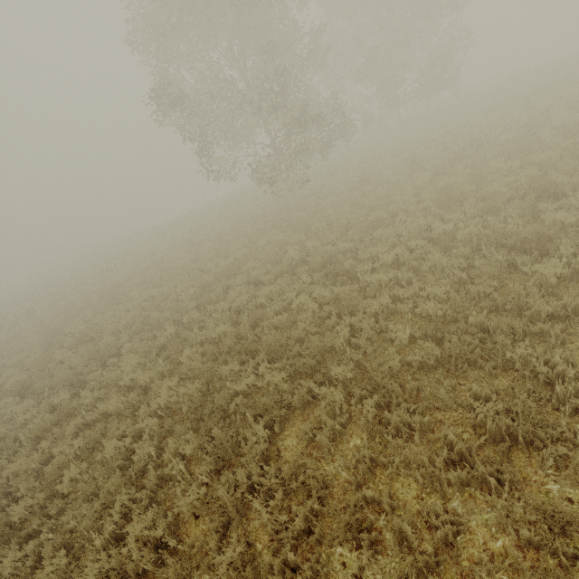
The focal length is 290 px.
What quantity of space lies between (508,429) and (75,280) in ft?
92.6

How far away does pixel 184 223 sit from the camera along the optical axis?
27.9 metres

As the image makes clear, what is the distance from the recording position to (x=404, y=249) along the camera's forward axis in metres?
8.07

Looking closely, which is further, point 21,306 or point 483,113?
point 21,306

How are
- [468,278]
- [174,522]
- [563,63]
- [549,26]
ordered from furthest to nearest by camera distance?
[549,26], [563,63], [468,278], [174,522]

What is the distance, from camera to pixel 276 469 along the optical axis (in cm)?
429

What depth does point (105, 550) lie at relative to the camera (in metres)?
4.29

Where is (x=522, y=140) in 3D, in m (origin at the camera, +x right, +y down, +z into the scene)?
(9.02, -5.76, 11.20)

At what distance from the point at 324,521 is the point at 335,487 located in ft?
1.38

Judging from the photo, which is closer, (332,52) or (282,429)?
(282,429)

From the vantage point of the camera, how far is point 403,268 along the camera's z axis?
23.3 ft

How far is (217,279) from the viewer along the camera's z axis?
40.5ft

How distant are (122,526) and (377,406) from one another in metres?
4.36

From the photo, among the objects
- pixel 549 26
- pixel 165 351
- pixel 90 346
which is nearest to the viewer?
pixel 165 351

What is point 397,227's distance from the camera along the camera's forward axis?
939cm

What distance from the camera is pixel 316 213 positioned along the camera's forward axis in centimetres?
1280

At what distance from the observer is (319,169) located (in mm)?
24547

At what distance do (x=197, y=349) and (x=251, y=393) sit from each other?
107 inches

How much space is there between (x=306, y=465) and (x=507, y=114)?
1922 centimetres

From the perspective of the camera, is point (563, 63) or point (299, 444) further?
point (563, 63)

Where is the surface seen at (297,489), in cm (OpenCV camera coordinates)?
(10, 271, 391)

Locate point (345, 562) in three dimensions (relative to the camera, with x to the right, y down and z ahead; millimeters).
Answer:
(634, 3110, 3301)

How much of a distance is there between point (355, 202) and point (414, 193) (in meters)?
2.37
